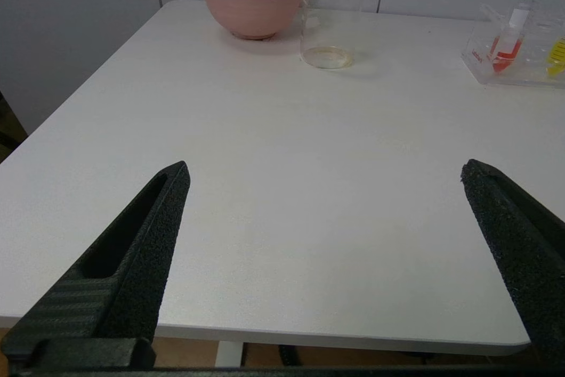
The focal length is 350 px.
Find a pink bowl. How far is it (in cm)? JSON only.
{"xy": [255, 15], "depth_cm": 45.9}
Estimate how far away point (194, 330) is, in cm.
20.4
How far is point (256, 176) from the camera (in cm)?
30.2
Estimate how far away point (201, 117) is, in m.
0.363
